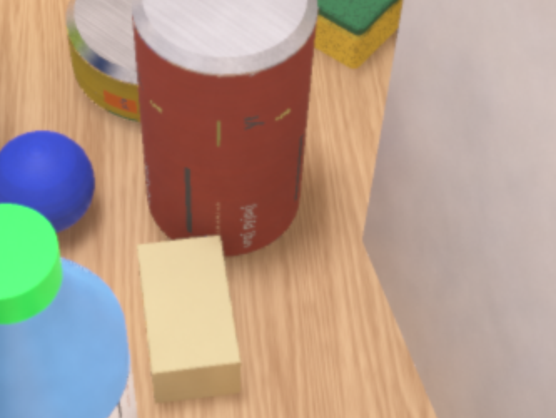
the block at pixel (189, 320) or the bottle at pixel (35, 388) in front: The bottle
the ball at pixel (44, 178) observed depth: 48 cm
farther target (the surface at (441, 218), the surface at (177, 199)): The surface at (177, 199)
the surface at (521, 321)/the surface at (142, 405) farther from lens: The surface at (142, 405)
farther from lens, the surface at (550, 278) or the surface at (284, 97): The surface at (284, 97)
